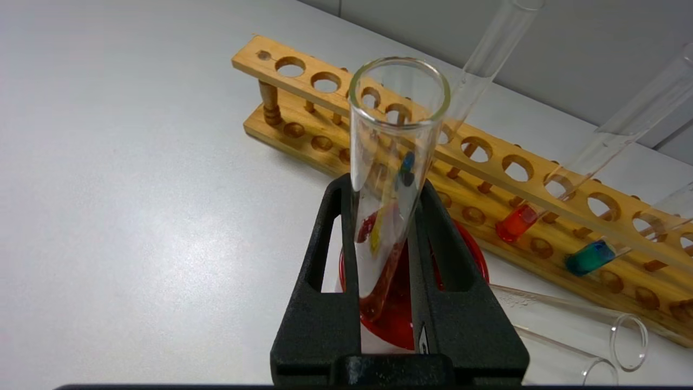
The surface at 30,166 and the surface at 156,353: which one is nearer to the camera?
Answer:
surface at 156,353
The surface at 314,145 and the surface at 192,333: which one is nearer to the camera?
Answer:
surface at 192,333
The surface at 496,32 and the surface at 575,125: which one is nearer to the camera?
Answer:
surface at 496,32
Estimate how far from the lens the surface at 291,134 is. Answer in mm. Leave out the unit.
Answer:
327
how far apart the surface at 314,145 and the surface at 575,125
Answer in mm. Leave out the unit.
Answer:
299
